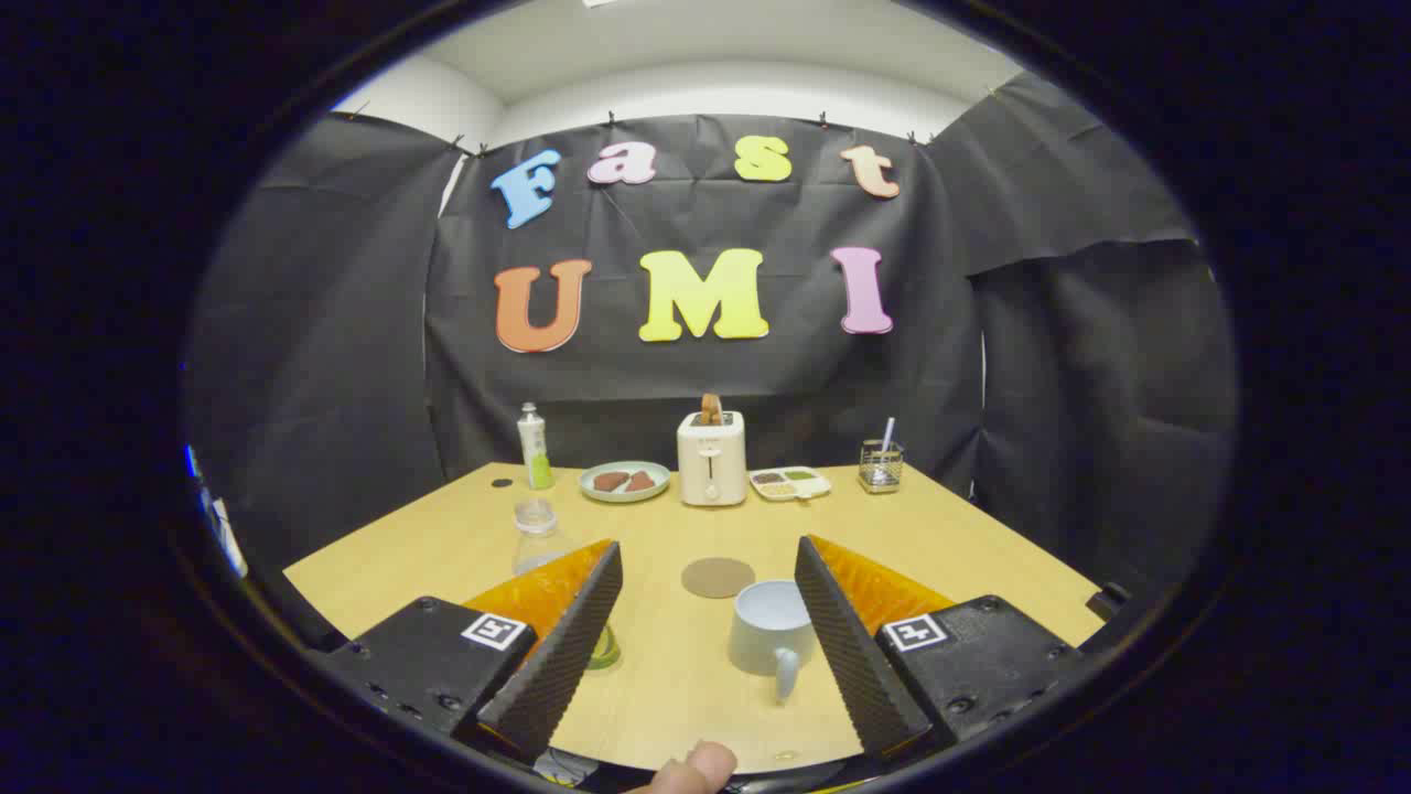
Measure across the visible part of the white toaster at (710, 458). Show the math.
True span ≈ 12.0 cm
Opposite edges: (678, 460), (744, 457)
Apparent span = √((744 − 678)² + (460 − 457)²) = 66 px
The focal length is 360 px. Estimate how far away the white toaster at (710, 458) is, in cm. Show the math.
Distance from the camera = focal length × true span ÷ apparent span = 360 × 12.0 ÷ 66 = 65.5 cm
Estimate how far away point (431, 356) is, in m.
0.83
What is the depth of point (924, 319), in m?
0.94
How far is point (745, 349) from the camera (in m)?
0.93
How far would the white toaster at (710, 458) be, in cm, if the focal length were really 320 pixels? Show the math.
Distance from the camera = focal length × true span ÷ apparent span = 320 × 12.0 ÷ 66 = 58.2 cm
